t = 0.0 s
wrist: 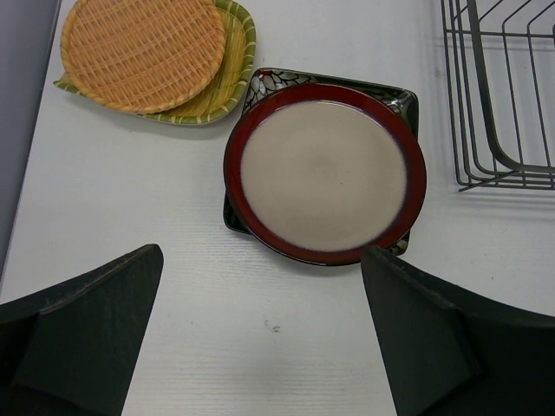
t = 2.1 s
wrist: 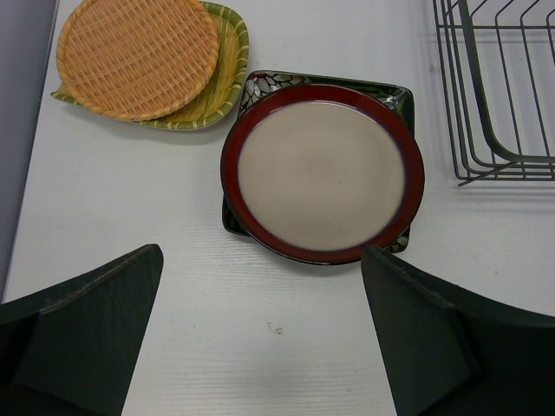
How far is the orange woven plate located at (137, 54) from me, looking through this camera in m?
0.383 metres
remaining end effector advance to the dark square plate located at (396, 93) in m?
0.257 metres
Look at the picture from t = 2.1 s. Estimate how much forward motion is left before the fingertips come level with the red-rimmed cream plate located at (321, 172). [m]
0.174 metres
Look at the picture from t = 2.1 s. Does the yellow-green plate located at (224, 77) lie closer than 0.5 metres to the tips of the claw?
Yes
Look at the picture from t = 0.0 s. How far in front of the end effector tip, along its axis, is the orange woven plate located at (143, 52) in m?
0.297 metres
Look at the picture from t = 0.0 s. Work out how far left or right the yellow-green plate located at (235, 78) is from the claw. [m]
Left by 0.039 metres
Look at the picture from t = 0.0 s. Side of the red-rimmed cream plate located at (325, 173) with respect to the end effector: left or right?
Right
